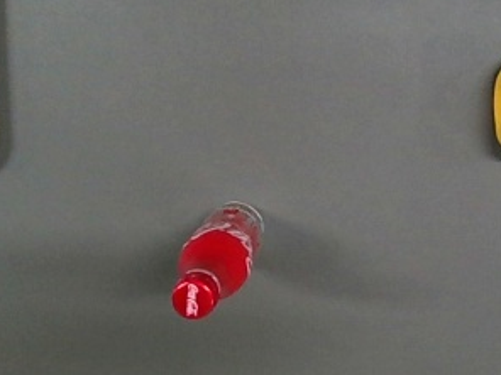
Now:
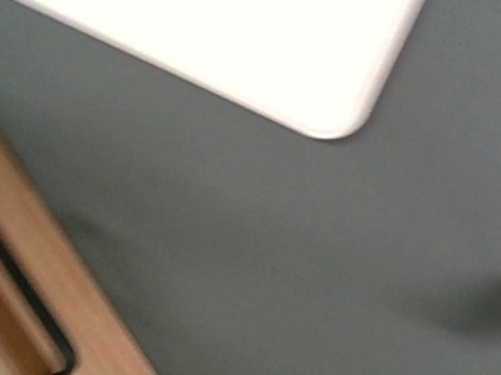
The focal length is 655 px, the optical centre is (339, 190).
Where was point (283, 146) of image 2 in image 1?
out of view
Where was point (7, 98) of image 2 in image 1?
out of view
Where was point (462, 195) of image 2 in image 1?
[119, 170]
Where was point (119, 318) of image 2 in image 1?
out of view
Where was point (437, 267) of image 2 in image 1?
[131, 243]
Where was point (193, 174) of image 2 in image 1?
out of view
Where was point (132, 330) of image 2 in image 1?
out of view
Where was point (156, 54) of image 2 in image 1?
out of view
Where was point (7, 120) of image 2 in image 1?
out of view
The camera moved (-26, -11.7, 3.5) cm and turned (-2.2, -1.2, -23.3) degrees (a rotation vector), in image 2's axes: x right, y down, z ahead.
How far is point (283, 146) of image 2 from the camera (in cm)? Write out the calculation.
In image 1: out of view, so can't triangulate
Depth: about 55.0 cm
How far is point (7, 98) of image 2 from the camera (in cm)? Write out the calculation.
In image 1: out of view, so can't triangulate
Depth: about 56.0 cm
